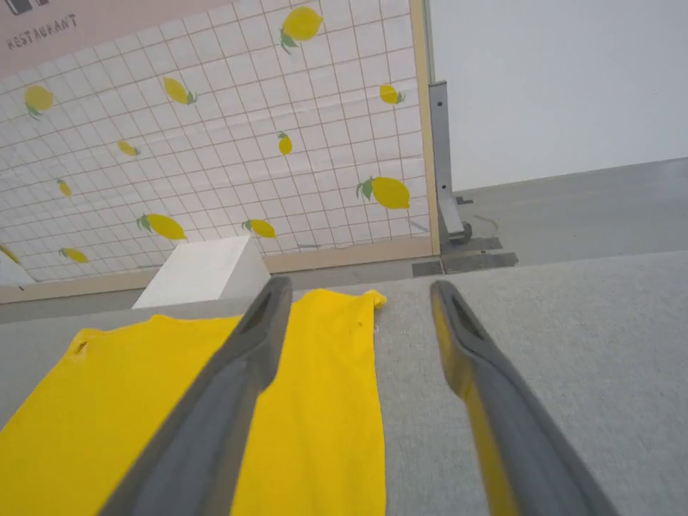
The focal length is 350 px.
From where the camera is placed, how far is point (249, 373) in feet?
0.262

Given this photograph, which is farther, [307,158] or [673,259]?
[307,158]

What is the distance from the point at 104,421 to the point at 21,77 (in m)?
0.813

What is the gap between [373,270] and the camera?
3.062ft

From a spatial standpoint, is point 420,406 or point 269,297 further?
point 420,406

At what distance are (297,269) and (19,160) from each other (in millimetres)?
727

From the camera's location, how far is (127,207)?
90.2 centimetres

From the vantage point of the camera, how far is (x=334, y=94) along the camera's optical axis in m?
0.686

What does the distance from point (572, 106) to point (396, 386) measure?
0.888 meters

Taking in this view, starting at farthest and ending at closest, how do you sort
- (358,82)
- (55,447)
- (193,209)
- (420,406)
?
(193,209), (358,82), (55,447), (420,406)

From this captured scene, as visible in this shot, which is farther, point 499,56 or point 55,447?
point 499,56

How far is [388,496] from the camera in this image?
20.2 cm

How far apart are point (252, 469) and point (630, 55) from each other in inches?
40.92

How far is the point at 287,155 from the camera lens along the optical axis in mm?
775

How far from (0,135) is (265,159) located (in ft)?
2.071

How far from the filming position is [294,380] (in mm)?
279

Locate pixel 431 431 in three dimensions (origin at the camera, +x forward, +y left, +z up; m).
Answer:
(0.226, -0.056, -0.112)

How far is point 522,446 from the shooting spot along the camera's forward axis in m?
0.059

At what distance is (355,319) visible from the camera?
1.025 feet

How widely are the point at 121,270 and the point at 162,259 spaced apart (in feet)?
0.522

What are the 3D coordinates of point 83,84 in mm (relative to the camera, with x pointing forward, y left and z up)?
(711, 534, 356)

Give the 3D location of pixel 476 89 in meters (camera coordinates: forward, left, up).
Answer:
(0.822, -0.312, 0.398)

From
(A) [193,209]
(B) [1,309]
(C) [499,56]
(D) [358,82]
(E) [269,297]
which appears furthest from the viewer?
(B) [1,309]
